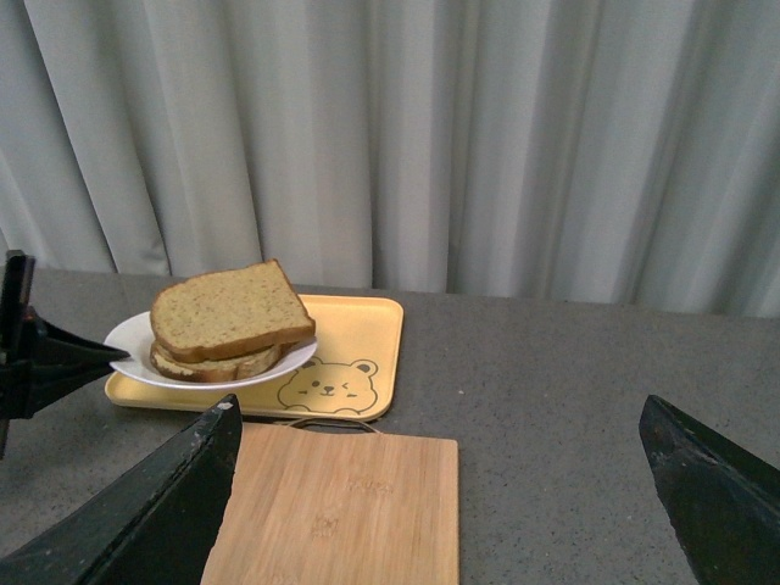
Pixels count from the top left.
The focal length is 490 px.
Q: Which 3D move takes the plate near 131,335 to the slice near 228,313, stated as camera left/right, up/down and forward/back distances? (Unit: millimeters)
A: right: 105, up: 23 and back: 13
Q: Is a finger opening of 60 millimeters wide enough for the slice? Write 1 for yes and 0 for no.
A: 0
